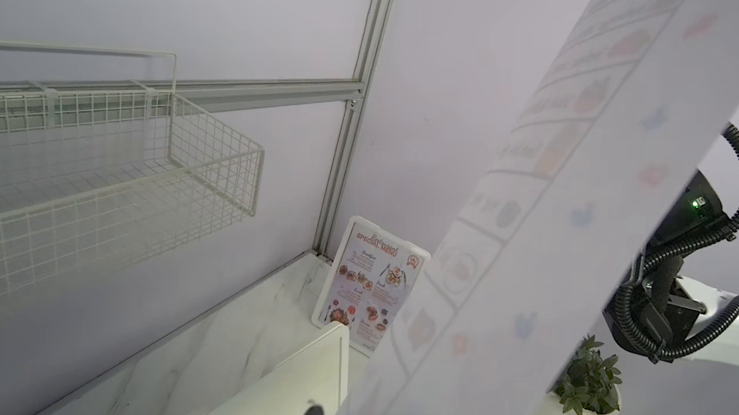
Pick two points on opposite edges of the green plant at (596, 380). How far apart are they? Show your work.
True size ~ 10.8 cm
Opposite edges: (576, 412), (612, 356)
Size in the image = sqrt((612 - 576)**2 + (412 - 356)**2) = 67 px
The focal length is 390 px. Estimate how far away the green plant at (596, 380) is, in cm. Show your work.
Distance = focal length * true size / size in the image = 390 * 10.8 / 67 = 62.9 cm
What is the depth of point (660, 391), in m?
0.772
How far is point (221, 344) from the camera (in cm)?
66.6
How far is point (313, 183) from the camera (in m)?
0.880
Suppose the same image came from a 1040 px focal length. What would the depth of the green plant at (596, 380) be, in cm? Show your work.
Distance = focal length * true size / size in the image = 1040 * 10.8 / 67 = 167.6 cm
